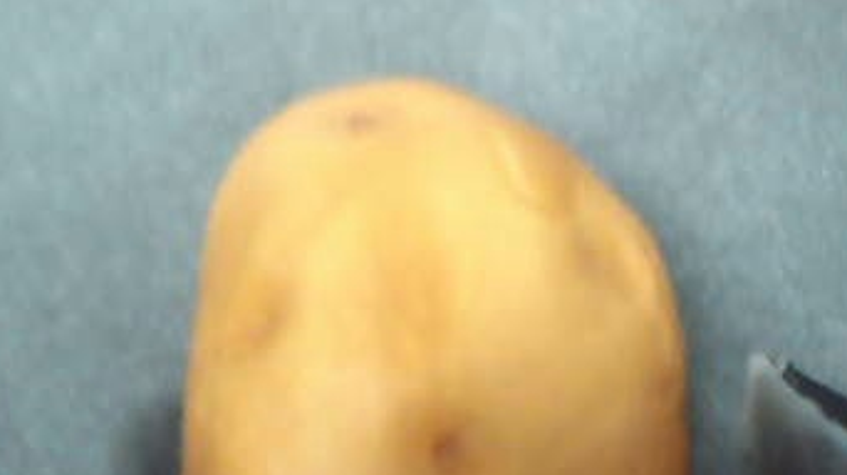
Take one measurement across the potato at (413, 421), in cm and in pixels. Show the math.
Real size ~ 5.6 cm
Opposite edges: (184, 421), (684, 421)
Apparent size = 684 - 184 = 500 px
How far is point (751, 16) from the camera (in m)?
0.206
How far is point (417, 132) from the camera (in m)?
0.132
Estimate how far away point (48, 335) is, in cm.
16.3
